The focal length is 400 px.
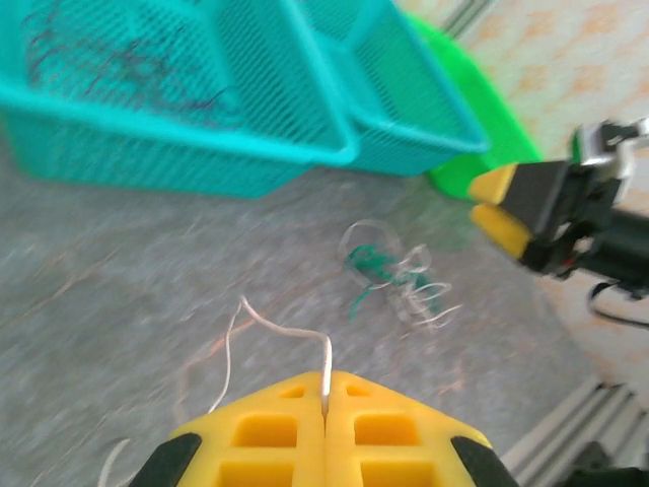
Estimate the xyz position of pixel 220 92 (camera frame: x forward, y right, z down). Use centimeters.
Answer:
(42.9, -10.7, -16.4)

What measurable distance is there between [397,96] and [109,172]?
465mm

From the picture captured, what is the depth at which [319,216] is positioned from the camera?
1.398ft

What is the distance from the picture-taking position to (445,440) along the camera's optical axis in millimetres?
62

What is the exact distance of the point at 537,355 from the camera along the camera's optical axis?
532 millimetres

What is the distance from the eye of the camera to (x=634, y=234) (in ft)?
0.945

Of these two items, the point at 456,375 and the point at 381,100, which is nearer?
the point at 456,375

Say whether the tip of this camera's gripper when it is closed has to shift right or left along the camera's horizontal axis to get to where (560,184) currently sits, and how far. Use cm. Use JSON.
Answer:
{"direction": "right", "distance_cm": 17.1}

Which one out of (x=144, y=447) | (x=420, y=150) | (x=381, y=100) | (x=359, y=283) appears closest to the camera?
(x=144, y=447)

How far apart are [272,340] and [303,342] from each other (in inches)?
1.15

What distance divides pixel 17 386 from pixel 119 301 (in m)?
0.070

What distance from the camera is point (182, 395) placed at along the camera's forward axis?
25.6 centimetres

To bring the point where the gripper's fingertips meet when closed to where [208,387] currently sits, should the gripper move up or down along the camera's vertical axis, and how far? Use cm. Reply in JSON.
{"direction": "down", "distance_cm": 6.1}

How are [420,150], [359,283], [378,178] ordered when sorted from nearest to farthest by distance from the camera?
[359,283] < [420,150] < [378,178]

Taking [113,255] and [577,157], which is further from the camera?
[577,157]

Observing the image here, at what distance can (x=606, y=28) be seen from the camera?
2.121ft

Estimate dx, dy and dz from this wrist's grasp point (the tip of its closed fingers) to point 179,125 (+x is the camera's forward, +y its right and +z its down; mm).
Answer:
(137, -82, -104)

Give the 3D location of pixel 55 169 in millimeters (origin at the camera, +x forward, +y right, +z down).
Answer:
(260, -174, -49)

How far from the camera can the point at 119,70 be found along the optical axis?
1.199 feet

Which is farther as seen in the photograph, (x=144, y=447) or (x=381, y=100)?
(x=381, y=100)

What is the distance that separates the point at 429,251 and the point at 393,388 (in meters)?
0.210

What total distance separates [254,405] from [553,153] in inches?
31.34

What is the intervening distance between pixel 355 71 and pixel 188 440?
681mm

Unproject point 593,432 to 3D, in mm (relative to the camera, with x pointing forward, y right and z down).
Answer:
(511, 355, 243)

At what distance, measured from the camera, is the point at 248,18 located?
44.0cm

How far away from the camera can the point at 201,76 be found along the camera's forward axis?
1.406 feet

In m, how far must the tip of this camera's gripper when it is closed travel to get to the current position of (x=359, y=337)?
0.281
